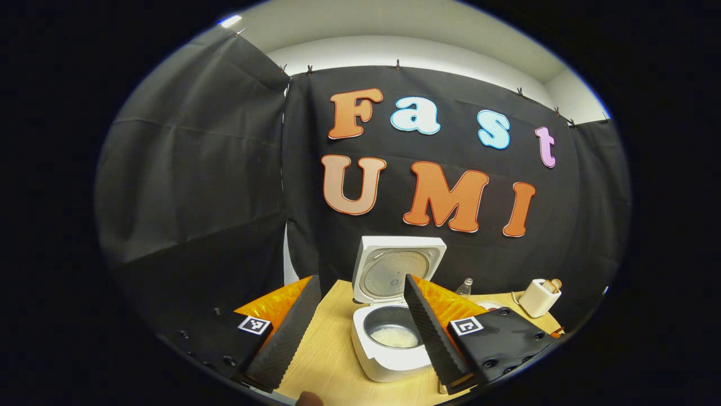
From where the picture was taken, the spot at pixel x=375, y=223 is about 82 centimeters away.
A string stretched from the spot at pixel x=274, y=259 to the spot at pixel x=375, y=223 would measure 57 centimeters.
The difference in camera distance, the spot at pixel x=439, y=96 minus the spot at pixel x=356, y=294, is 28 centimeters.
From the viewpoint of this photo, the spot at pixel x=394, y=339 is 38 centimeters away.
The range from the camera to the spot at pixel x=274, y=259 is 83 centimeters.
